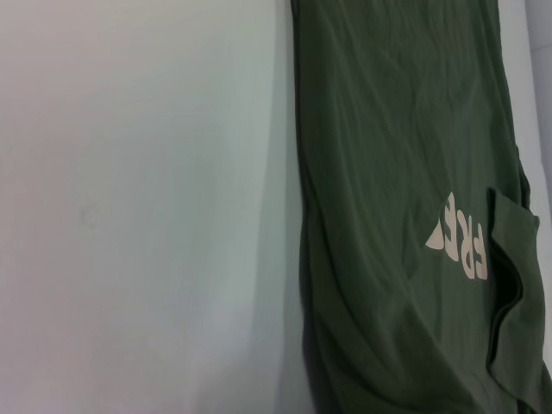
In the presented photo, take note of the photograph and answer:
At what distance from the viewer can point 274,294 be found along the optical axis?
178 millimetres

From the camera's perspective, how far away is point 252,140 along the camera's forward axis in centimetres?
18.0

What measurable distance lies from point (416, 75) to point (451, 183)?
82mm

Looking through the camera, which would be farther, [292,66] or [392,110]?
[392,110]

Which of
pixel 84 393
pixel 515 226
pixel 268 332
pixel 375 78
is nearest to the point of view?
pixel 84 393

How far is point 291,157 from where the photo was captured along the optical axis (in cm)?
20.0

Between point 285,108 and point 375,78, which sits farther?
point 375,78

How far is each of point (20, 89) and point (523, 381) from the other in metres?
0.422

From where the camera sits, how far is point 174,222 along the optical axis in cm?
14.4

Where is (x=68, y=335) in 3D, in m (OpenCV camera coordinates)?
(-0.043, 0.027, 0.113)

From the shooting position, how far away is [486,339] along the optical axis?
0.383 meters

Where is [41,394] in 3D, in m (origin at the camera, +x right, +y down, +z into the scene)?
(-0.046, 0.037, 0.106)

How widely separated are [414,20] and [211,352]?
28.5 cm

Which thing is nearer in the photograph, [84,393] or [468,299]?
[84,393]

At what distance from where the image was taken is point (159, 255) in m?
0.138

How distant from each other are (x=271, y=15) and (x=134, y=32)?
0.249 feet

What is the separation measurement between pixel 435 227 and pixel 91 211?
24.8 cm

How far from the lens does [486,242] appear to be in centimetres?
42.7

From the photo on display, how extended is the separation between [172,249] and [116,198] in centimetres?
2.2

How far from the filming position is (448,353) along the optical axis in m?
0.307

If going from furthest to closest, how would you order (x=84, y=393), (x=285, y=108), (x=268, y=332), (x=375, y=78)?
(x=375, y=78), (x=285, y=108), (x=268, y=332), (x=84, y=393)

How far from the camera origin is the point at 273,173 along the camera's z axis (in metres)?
0.189

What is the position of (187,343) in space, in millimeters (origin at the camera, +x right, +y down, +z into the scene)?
(-22, 36, 142)
